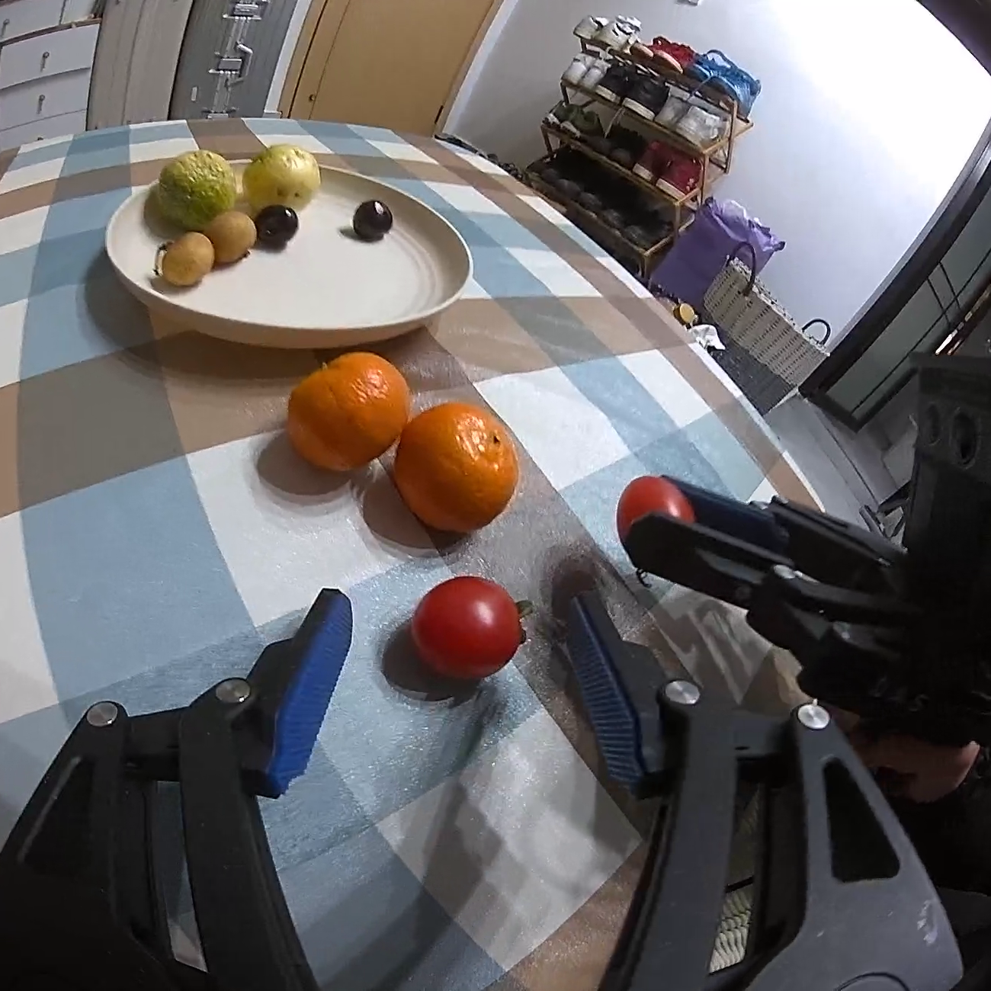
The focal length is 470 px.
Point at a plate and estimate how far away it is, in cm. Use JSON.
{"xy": [335, 303], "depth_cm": 24.5}
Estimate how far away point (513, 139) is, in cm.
211.5
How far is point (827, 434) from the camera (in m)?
2.02
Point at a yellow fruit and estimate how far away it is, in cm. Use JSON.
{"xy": [282, 174], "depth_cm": 24.4}
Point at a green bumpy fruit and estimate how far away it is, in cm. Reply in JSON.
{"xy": [197, 187], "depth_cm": 20.7}
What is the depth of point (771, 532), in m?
0.16
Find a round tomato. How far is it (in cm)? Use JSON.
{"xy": [467, 626], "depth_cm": 13.6}
